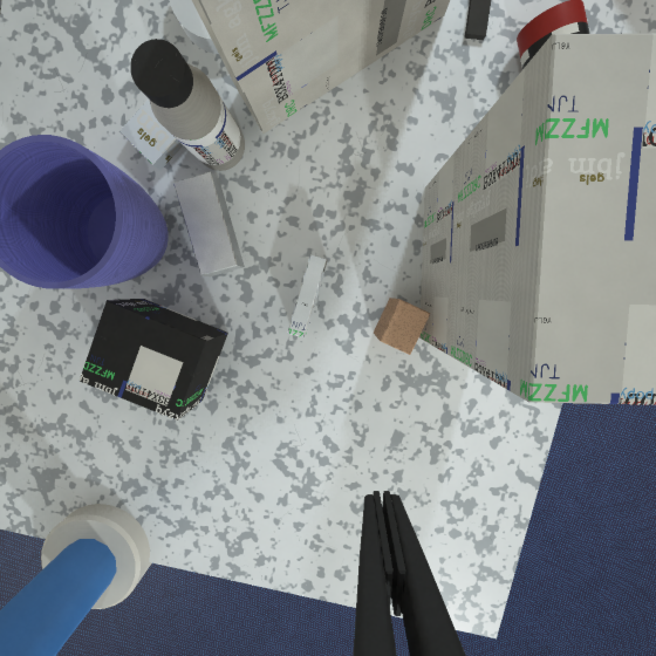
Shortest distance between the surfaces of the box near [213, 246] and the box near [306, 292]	5.4cm
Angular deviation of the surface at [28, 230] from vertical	4 deg
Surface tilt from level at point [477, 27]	0 deg
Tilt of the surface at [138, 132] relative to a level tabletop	0 deg
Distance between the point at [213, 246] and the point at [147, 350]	9.4cm
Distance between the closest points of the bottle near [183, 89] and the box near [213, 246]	0.7cm
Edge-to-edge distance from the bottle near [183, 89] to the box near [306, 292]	10.0cm
